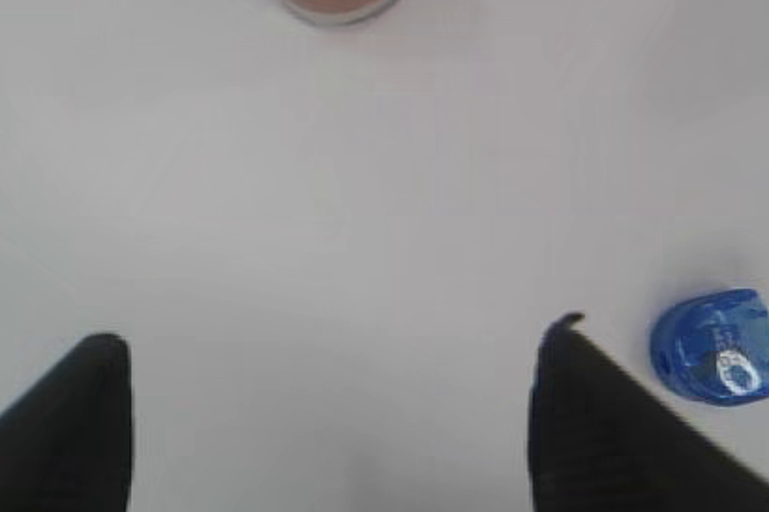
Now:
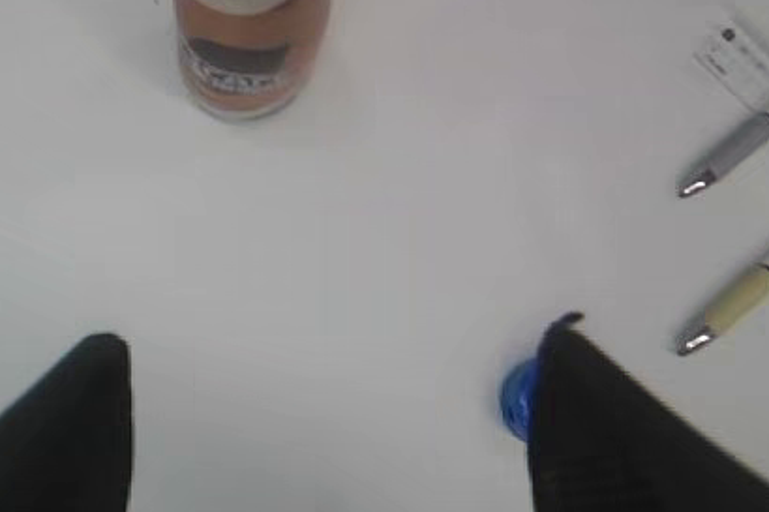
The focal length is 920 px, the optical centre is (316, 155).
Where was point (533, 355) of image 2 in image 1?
[683, 295]
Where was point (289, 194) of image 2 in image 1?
[393, 110]
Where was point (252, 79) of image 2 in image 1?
out of view
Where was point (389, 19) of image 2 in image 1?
out of view
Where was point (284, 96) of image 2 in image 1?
out of view
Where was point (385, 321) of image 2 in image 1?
[506, 255]
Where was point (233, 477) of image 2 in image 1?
[334, 428]
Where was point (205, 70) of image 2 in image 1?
out of view
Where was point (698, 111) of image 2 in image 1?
out of view
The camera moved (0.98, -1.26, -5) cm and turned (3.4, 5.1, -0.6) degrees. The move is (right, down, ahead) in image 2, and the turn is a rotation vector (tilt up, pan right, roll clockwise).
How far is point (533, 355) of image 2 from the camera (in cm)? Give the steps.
In image 1: (683, 295)
Lens distortion: small
With the camera's turn undone = (683, 295) rotated by (-3.4, -5.1, 0.6) degrees = (593, 350)
Shift in x = 593 − 533 = 60 px
Pixels from centre = 593 − 316 = 277 px
Depth = (focal length × move right − pixels from centre × move ahead) / shift = (920 × 0.98 − 277 × (-5)) / 60 = (901.6 − (-1385)) / 60 = 2286.6 / 60 = 38.1 cm
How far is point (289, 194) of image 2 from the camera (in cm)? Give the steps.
In image 1: (393, 110)
Lens distortion: small
With the camera's turn undone = (393, 110) rotated by (-3.4, -5.1, 0.6) degrees = (311, 165)
Shift in y = 165 − 194 = -29 px
Pixels from centre = 165 − 155 = 10 px
Depth = (focal length × move down − pixels from centre × move ahead) / shift = (920 × (-1.26) − 10 × (-5)) / (-29) = (-1159.2 − (-50)) / (-29) = -1109.2 / (-29) = 38.2 cm
